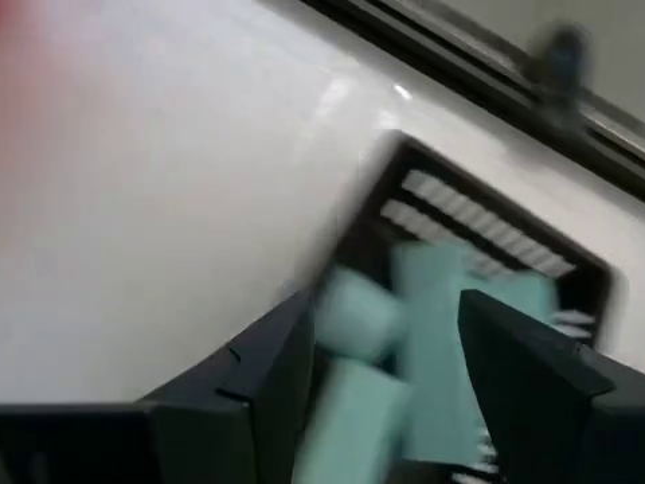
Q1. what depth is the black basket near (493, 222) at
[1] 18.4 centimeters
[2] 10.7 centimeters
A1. 1

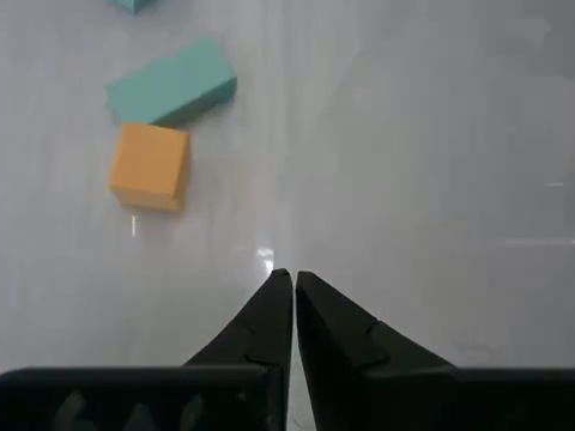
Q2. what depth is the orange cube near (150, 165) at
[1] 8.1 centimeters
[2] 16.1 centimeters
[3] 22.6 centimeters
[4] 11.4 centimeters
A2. 2

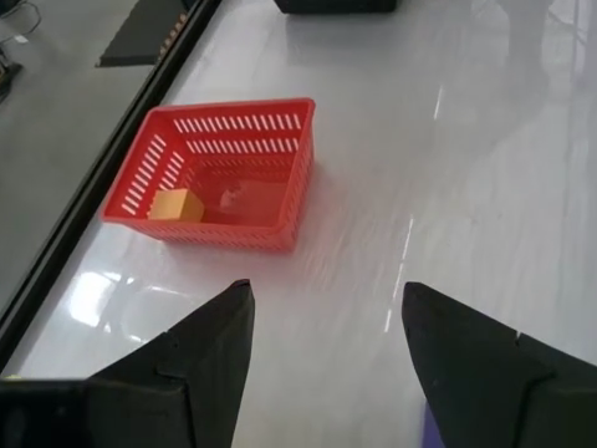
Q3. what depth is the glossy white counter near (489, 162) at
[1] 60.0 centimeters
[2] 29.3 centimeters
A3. 2

